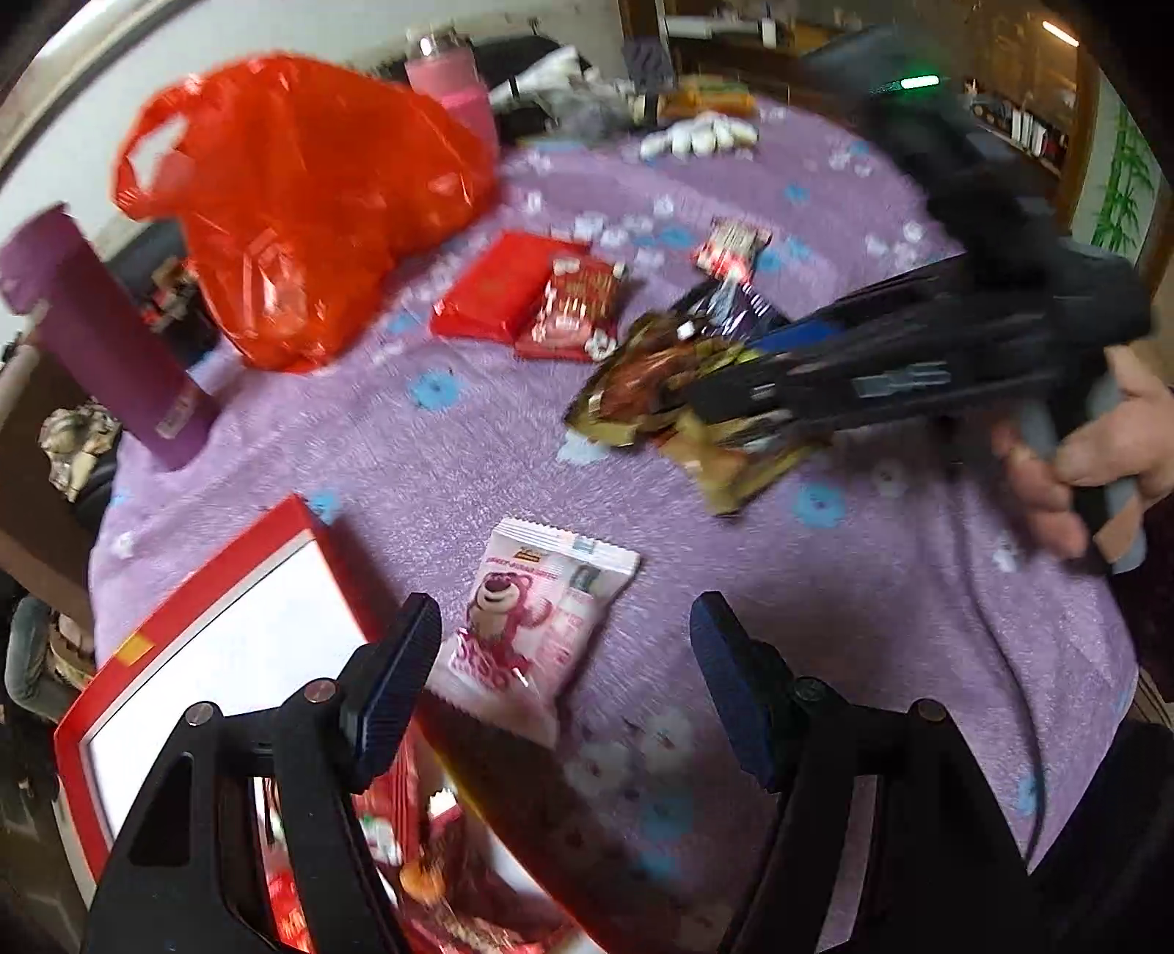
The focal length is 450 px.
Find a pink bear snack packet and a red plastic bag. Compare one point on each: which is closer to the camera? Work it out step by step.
Pink bear snack packet: at (535, 616), depth ≈ 13.8 cm
Red plastic bag: at (308, 205), depth ≈ 20.8 cm
Depths: 13.8 < 20.8
Closer: pink bear snack packet
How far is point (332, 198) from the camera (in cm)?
21.8
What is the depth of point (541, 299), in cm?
23.2
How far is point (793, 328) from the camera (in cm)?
16.1
